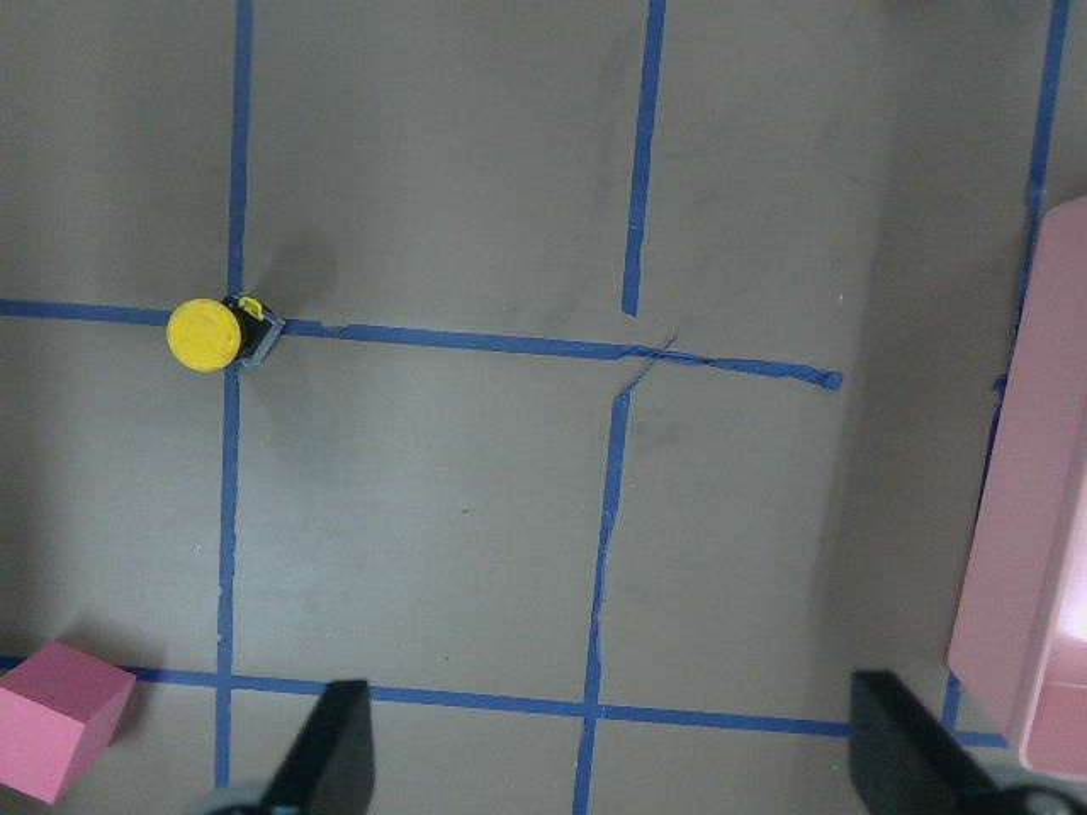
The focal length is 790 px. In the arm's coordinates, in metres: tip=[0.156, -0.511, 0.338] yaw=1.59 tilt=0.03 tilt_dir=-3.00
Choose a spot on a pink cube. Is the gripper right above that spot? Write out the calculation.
Pink cube: at (61, 700)
Where the gripper would land: (573, 461)
Gap right in the picture ~ -0.309 m
Gap up in the picture ~ -0.132 m
Picture right, in the arm's axes = (cos(yaw), sin(yaw)) = (cos(1.59), sin(1.59)) = (-0.019, 1.000)
Picture up, in the arm's axes = (-sin(yaw), cos(yaw)) = (-1.000, -0.019)
Move = gap right * picture right + gap up * picture up = -0.309 * (-0.019, 1.000) + (-0.132) * (-1.000, -0.019) = (0.138, -0.306) m
Target = tip + move = (0.156, -0.511) + (0.138, -0.306) = (0.294, -0.817) m
Length of the move = sqrt(0.138**2 + (-0.306)**2) = 0.336 m
Lined up (within 0.02 m)? 0.336 >= 0.02, so no
